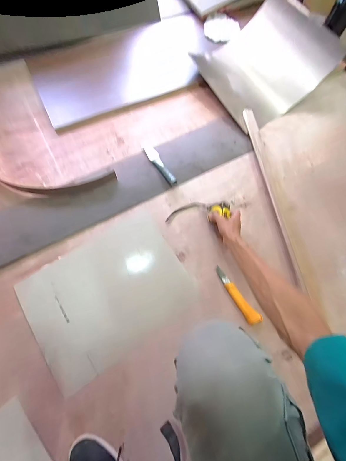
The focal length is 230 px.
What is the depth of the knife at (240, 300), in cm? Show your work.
Edge pixels: (215, 270), (261, 322)
Real size across the line of sight ≈ 19.7 cm
Size in pixels = √((261 - 215)² + (322 - 270)²) = 69 px
Depth = focal length · real size / size in pixels = 230 · 19.7 / 69 = 65.7 cm
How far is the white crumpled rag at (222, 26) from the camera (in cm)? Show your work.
Edge pixels: (203, 28), (240, 28)
Real size across the line of sight ≈ 16.5 cm
Size in pixels = 240 - 203 = 37 px
Depth = focal length · real size / size in pixels = 230 · 16.5 / 37 = 102.6 cm
